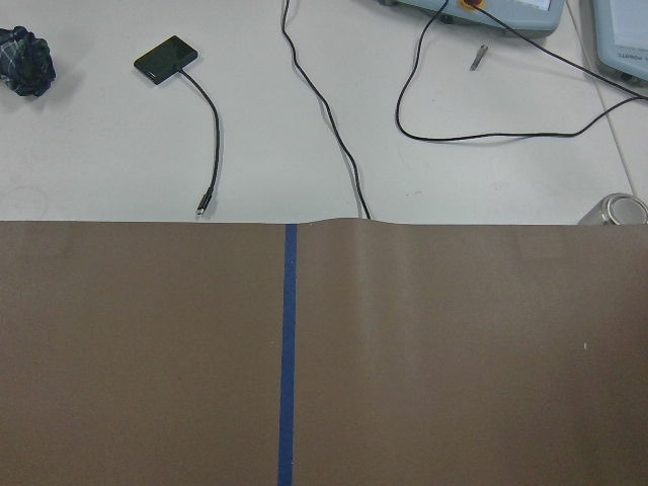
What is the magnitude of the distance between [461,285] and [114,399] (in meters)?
0.286

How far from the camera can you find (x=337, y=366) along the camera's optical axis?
36.3 cm

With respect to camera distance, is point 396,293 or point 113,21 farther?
point 113,21

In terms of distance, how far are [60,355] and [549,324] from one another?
38.8 cm

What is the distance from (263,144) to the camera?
0.586 metres

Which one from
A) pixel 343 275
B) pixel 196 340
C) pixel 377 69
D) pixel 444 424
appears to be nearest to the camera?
pixel 444 424

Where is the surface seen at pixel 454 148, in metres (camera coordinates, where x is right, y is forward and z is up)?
(0.164, 0.592, 0.122)

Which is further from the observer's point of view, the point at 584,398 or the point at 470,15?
the point at 470,15

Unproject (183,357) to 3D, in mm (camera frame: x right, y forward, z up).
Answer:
(-108, 363, -87)

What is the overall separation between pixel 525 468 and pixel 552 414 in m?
0.045

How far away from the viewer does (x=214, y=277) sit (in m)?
0.393

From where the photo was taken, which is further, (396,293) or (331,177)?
(331,177)

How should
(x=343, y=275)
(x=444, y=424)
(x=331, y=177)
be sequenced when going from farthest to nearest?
(x=331, y=177)
(x=343, y=275)
(x=444, y=424)

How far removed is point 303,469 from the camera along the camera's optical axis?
1.087ft

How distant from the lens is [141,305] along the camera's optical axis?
0.381 m

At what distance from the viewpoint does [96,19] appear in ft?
2.208

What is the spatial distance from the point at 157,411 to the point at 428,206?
14.32 inches

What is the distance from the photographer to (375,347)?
0.370m

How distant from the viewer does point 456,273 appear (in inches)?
15.75

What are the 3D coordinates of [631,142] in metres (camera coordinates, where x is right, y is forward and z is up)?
(0.396, 0.604, 0.133)

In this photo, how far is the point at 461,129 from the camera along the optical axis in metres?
0.605

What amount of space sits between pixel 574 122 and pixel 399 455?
50.1cm

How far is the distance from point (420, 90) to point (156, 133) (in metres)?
0.349
